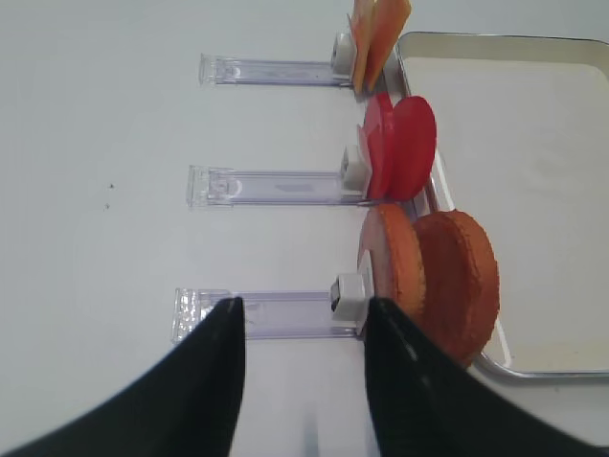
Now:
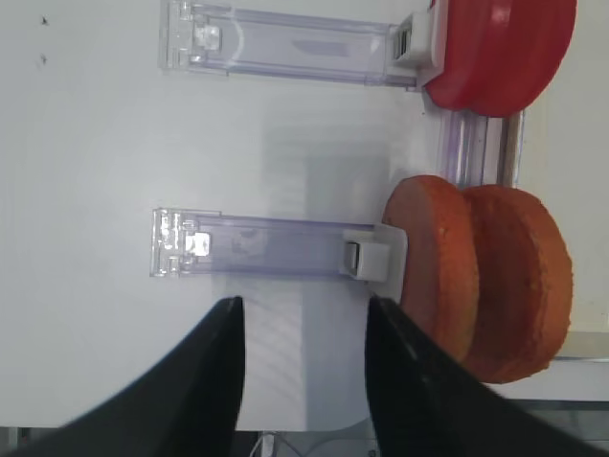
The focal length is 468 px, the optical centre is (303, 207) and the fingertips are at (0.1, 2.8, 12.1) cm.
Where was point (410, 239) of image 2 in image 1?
[372, 256]
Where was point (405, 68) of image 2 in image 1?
[353, 190]
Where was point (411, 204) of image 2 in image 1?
[368, 230]
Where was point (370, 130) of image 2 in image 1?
[336, 231]
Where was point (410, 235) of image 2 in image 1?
[372, 252]
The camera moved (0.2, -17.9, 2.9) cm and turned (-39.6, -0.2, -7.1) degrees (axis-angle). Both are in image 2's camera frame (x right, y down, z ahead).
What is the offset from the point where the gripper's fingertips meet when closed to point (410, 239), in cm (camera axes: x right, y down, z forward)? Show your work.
Match in image 1: (372, 256)
Lens distortion: small
With the camera's turn undone = (372, 256) rotated by (39.6, 0.2, 7.1) degrees = (402, -92)
Parallax in y = -92 - 239 = -331 px
Pixels from centre = -92 - 207 = -299 px
Depth = (focal length · move down - pixels from centre · move ahead) / parallax = (468 · (-17.9) - (-299) · 2.9) / (-331) = (-8377.2 - (-867.1)) / (-331) = -7510.1 / (-331) = 22.7 cm
Right of the camera = (x - centre x) · depth / focal length = (410 - 303) · 22.7 / 468 = 5.2 cm
Down from the camera = (y - centre y) · depth / focal length = (239 - 207) · 22.7 / 468 = 1.6 cm
From the fingertips = (right, down, depth) - fingertips = (5.2, 1.6, 22.7) - (0.1, 2.8, 12.1) = (5.1, -1.2, 10.6) cm
Is that point where the fingertips would close? no
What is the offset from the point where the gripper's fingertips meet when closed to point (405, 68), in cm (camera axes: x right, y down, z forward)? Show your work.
Match in image 1: (353, 190)
Lens distortion: small
With the camera's turn undone = (353, 190) rotated by (39.6, 0.2, 7.1) degrees = (399, -198)
Parallax in y = -198 - 68 = -266 px
Pixels from centre = -198 - 207 = -405 px
Depth = (focal length · move down - pixels from centre · move ahead) / parallax = (468 · (-17.9) - (-405) · 2.9) / (-266) = (-8377.2 - (-1174.5)) / (-266) = -7202.7 / (-266) = 27.1 cm
Right of the camera = (x - centre x) · depth / focal length = (405 - 303) · 27.1 / 468 = 5.9 cm
Down from the camera = (y - centre y) · depth / focal length = (68 - 207) · 27.1 / 468 = -8.0 cm
From the fingertips = (right, down, depth) - fingertips = (5.9, -8.0, 27.1) - (0.1, 2.8, 12.1) = (5.8, -10.8, 15.0) cm
Is that point where the fingertips would close? no
